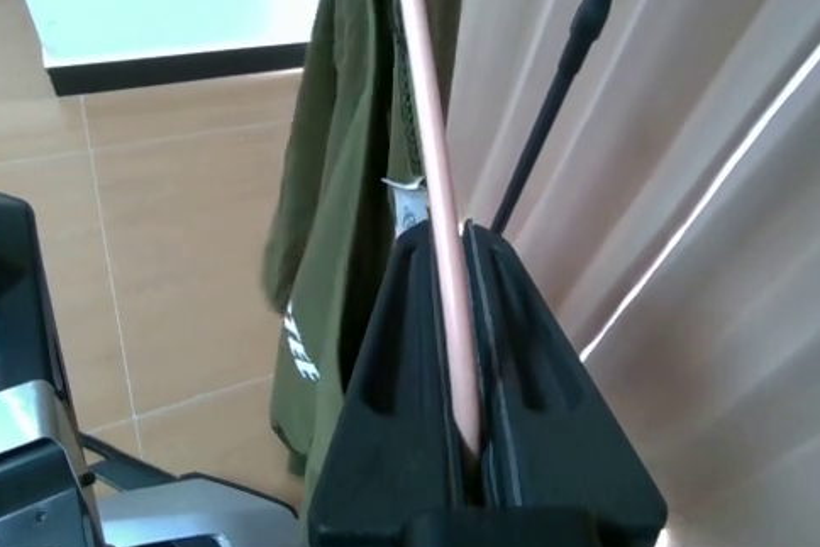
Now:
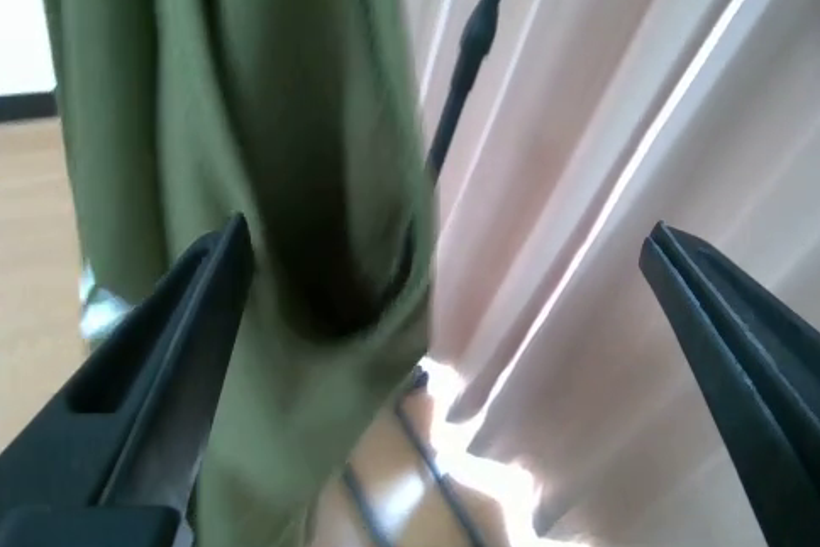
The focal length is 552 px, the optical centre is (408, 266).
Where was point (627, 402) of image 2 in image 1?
[714, 384]
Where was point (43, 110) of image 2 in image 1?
[167, 77]
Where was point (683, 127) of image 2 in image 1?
[799, 114]
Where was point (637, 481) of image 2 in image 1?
[718, 463]
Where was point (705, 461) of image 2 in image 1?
[792, 449]
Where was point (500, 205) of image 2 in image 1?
[598, 184]
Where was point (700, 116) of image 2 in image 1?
[819, 103]
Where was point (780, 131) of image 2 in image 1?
out of view
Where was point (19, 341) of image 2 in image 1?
[146, 286]
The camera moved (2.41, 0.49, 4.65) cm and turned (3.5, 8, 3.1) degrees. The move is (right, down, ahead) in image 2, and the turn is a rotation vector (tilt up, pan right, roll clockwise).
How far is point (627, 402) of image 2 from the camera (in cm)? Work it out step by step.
In image 1: (714, 384)
Lens distortion: small
Without the rotation = (714, 384) rotated by (-3.5, -8, -3.1) degrees = (630, 397)
Shift in y = 397 - 402 = -5 px, too small to triangulate
Depth by eye ~ 75.6 cm
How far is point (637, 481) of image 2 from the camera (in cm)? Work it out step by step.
In image 1: (718, 463)
Lens distortion: small
Without the rotation = (718, 463) rotated by (-3.5, -8, -3.1) degrees = (639, 473)
Shift in y = 473 - 481 = -8 px, too small to triangulate
Depth by eye ~ 80.6 cm
